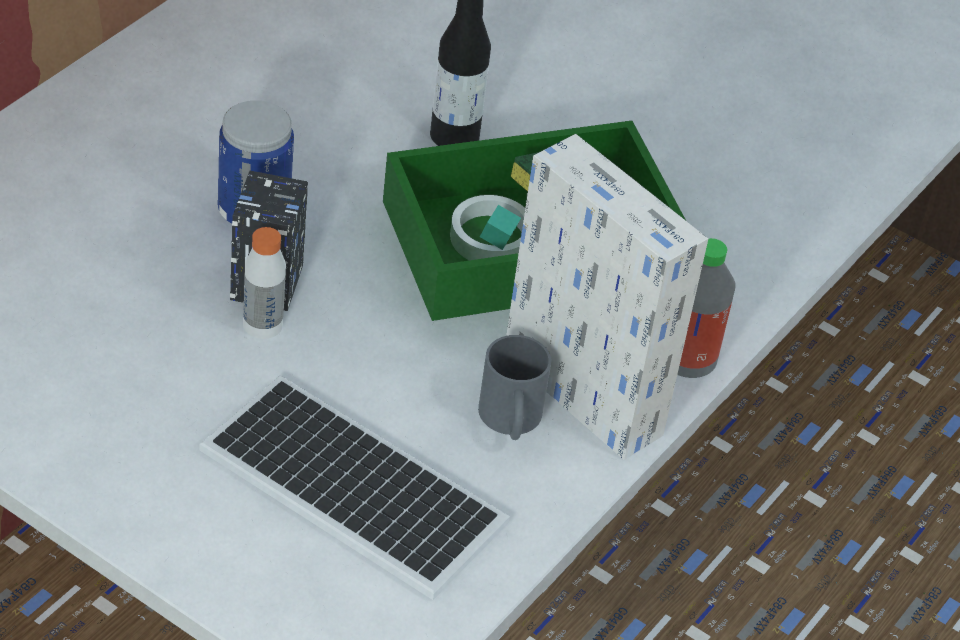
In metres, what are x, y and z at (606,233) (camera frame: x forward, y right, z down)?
(2.275, 0.125, -0.085)

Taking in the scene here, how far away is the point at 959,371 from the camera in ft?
11.946

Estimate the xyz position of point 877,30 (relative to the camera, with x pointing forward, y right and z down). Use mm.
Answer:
(3002, 518, -377)

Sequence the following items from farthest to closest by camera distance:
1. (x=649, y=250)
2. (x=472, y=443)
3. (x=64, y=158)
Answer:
(x=64, y=158) > (x=472, y=443) > (x=649, y=250)

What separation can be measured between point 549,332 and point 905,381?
4.359ft

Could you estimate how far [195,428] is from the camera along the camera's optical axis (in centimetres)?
239.7

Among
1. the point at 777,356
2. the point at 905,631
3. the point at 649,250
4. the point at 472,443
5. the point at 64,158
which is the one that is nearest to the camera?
the point at 649,250

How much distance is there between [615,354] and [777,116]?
624 millimetres

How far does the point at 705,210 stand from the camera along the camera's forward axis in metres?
2.718

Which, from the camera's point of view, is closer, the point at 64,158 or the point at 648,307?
the point at 648,307

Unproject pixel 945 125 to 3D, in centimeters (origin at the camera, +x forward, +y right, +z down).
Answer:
(287.6, 58.1, -24.3)

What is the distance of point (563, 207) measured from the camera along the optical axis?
2.312 meters

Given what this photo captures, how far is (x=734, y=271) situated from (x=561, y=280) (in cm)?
34.8

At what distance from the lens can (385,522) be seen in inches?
90.96

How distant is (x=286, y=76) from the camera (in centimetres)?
281.8

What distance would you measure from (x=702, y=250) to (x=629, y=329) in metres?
0.118

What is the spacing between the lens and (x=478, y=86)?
2.688m

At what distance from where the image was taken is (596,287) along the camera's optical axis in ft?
7.637

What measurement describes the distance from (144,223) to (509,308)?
1.398ft

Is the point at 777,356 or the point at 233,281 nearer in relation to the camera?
the point at 233,281

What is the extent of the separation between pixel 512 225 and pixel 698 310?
25.5 centimetres

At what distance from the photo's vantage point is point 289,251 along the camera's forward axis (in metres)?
2.467
